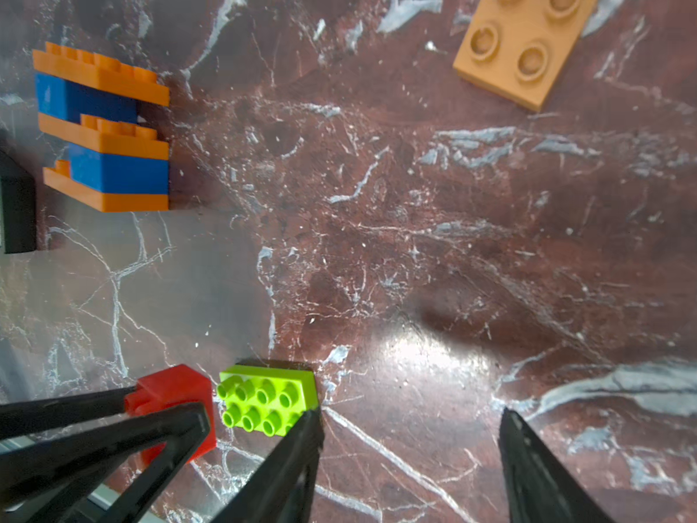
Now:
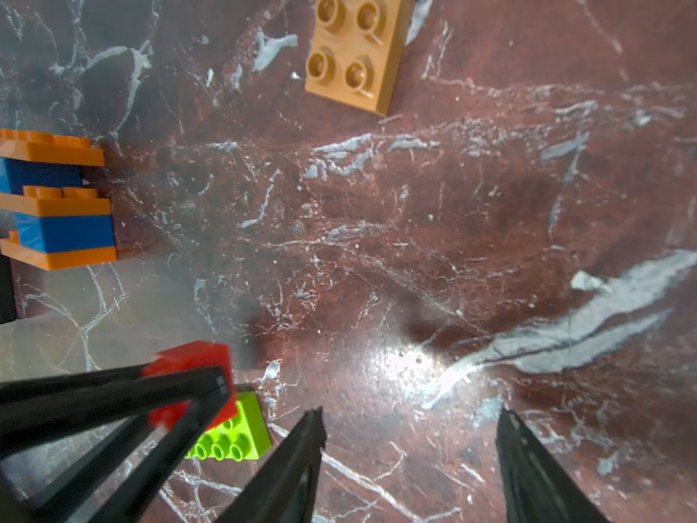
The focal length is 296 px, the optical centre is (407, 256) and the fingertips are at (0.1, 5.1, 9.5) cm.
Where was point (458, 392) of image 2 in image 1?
[559, 415]
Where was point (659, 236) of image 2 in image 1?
out of view
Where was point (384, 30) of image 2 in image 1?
[575, 16]
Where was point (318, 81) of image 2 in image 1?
[476, 60]
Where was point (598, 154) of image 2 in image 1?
out of view
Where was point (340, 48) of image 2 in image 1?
[513, 26]
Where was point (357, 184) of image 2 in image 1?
[484, 180]
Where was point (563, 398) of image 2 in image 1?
[683, 442]
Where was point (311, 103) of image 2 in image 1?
[446, 81]
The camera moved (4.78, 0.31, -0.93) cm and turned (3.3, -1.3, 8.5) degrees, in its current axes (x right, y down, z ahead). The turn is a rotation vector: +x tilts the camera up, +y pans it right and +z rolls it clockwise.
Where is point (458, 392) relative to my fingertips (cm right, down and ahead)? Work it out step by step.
Match in image 1: (559, 415)
Lens distortion: small
Corrected for the turn = (559, 415) rotated by (-3.3, 1.3, -8.5) degrees = (597, 414)
Shift in x = 597 - 458 = 139 px
Pixels from centre = 597 - 407 = 190 px
Depth = (focal length * move right - pixels from centre * move ahead) / shift = (296 * 4.78 - 190 * (-0.93)) / 139 = (1414.88 - (-176.7)) / 139 = 1591.58 / 139 = 11.5 cm
Right of the camera ~ 2.0 cm
Down from the camera ~ 4.9 cm
From the fingertips = (right, down, depth) - fingertips = (2.0, 4.9, 11.5) - (0.1, 5.1, 9.5) = (1.9, -0.2, 2.0) cm
Between the fingers? no
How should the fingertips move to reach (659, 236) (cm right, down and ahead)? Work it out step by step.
Match in image 1: out of view, so can't triangulate
Estimated depth ~ 8.4 cm
Right of the camera = (x - centre x) * depth / focal length = (659 - 407) * 8.4 / 296 = 7.2 cm
Down from the camera = (y - centre y) * depth / focal length = (236 - 256) * 8.4 / 296 = -0.6 cm
From the fingertips = (right, down, depth) - fingertips = (7.2, -0.6, 8.4) - (0.1, 5.1, 9.5) = (7.1, -5.7, -1.1) cm
Between the fingers? no
